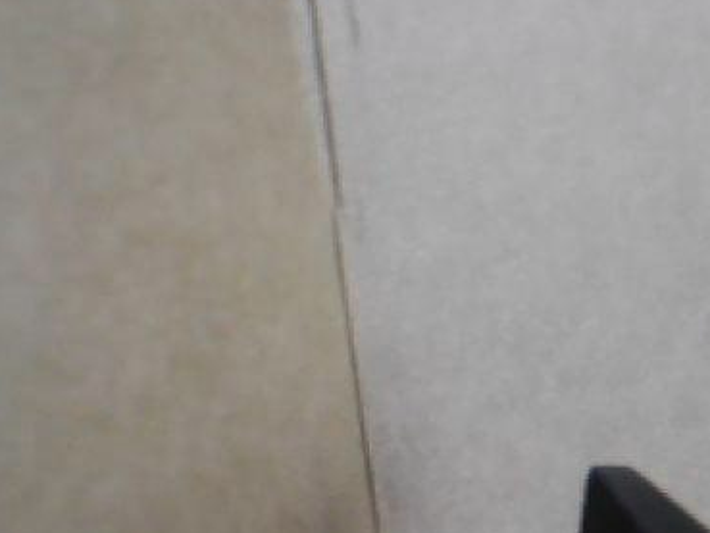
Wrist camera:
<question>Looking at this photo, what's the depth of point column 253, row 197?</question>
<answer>~11.9 centimetres</answer>
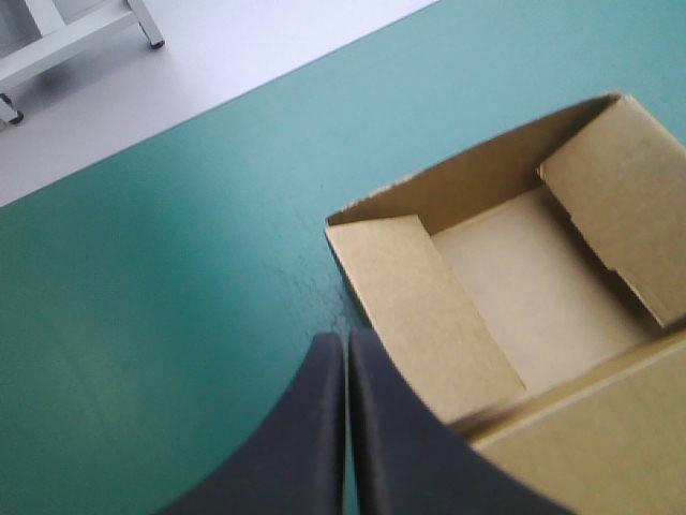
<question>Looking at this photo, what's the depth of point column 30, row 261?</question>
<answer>~53.2 centimetres</answer>
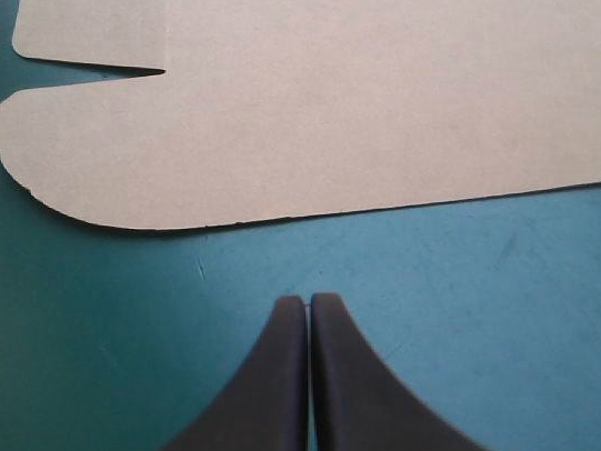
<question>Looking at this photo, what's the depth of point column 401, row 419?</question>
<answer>~7.3 centimetres</answer>
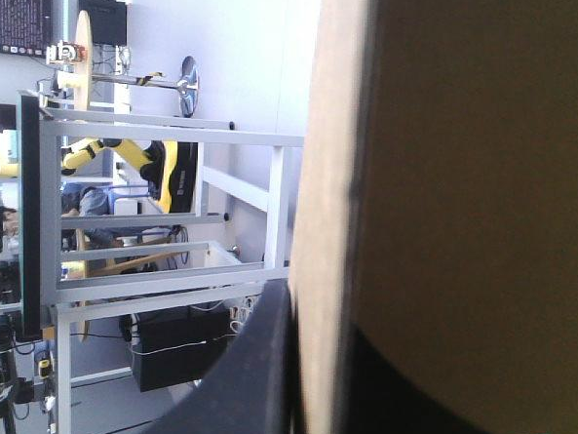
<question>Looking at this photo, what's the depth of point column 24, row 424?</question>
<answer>~284.4 centimetres</answer>
